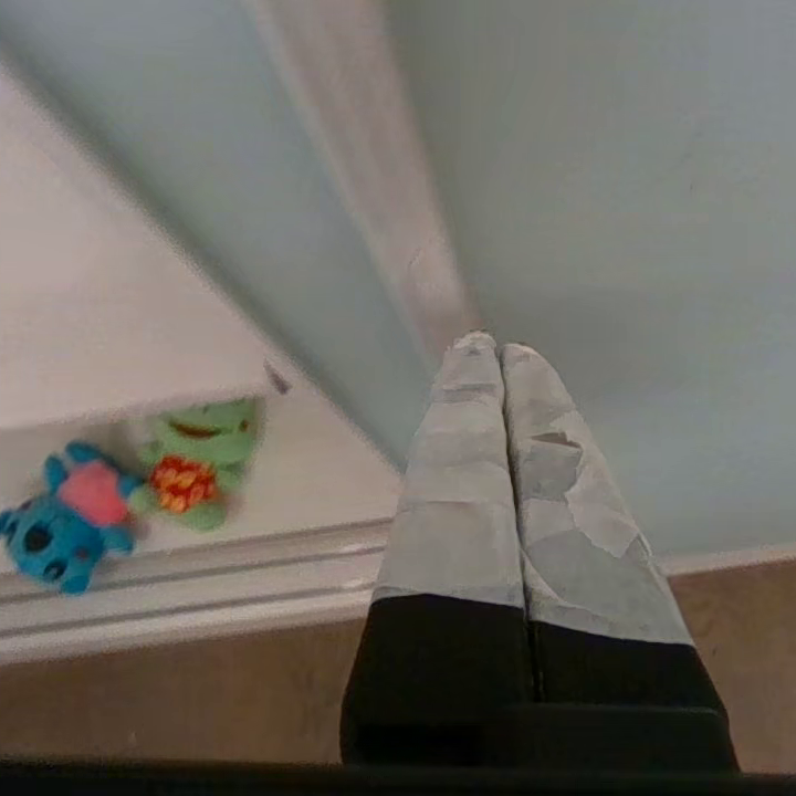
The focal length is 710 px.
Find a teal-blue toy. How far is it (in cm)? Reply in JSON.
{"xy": [59, 537], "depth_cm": 84.1}
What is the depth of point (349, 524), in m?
0.886
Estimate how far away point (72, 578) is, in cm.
85.3
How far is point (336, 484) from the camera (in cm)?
89.7
